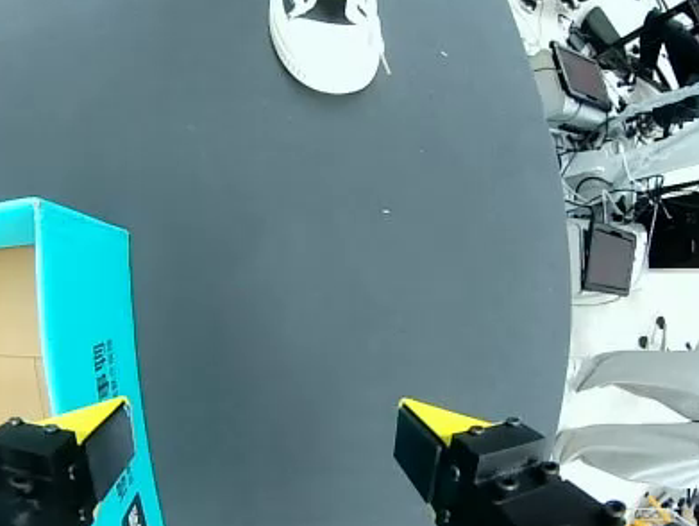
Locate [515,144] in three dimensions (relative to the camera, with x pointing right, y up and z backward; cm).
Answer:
(18.7, 12.7, -37.2)

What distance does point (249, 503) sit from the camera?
0.985 ft

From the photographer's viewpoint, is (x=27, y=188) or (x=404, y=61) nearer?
(x=27, y=188)

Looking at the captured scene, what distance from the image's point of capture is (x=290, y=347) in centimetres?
31.1

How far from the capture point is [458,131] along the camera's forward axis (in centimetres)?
35.4

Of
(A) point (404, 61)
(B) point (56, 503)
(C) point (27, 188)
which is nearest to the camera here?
(B) point (56, 503)

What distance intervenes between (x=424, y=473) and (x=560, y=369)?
38.3 centimetres

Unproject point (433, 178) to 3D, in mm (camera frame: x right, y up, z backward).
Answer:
(81, 79, -345)

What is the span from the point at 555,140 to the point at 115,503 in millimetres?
1454

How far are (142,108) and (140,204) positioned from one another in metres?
0.09

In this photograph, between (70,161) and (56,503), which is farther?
(70,161)

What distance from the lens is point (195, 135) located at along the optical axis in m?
0.29

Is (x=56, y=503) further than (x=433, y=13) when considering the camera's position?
No

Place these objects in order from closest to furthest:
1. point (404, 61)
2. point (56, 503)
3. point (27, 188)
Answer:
point (56, 503), point (27, 188), point (404, 61)

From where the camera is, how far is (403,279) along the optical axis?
0.34m

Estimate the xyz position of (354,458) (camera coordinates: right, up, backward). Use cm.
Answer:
(1.2, -18.4, -32.5)

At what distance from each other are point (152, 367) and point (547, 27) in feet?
6.72

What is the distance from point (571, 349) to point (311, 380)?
141.8 centimetres

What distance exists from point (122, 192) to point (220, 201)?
3.50 inches

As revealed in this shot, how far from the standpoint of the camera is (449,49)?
0.36 m

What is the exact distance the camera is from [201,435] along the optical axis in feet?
0.95

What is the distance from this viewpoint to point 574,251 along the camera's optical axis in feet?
3.19

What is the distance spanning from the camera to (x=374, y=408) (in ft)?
1.08
